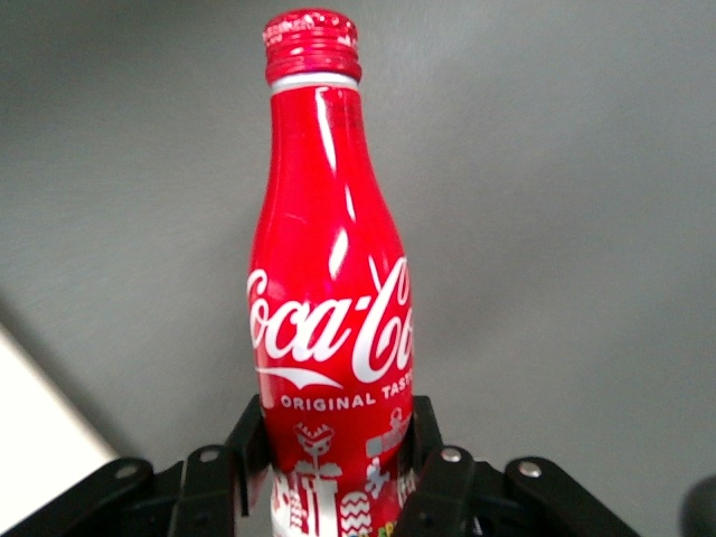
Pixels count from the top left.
Tell me the distance from the camera to point <386, 231>. Give it in inches. -> 4.8 inches.
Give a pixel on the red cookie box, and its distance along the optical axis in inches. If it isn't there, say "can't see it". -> can't see it
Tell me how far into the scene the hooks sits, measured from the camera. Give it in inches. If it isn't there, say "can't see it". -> can't see it
Is the bottle at a shallower depth than point <487, 375>? Answer yes or no. If it isn't there, say "can't see it". -> Yes.
Depth reading at point <29, 491> in inches? -> 10.8 inches.
